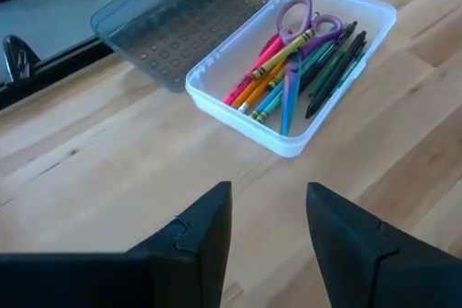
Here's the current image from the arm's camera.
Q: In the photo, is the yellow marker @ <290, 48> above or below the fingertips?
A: Above.
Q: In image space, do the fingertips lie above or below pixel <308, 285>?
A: Above.
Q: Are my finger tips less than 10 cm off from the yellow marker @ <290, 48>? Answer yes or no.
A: No.
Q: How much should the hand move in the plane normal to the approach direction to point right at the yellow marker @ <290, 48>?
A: 3.6 cm to the right, then 4.6 cm up.
